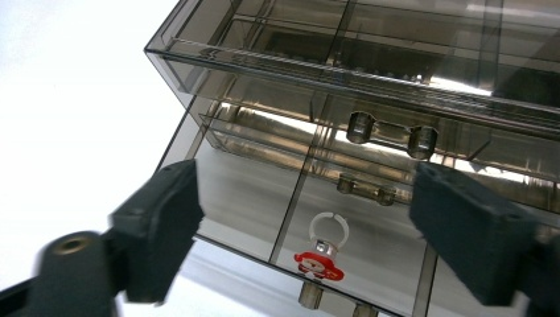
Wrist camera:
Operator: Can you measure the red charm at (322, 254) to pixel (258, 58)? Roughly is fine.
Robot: Roughly 9 centimeters
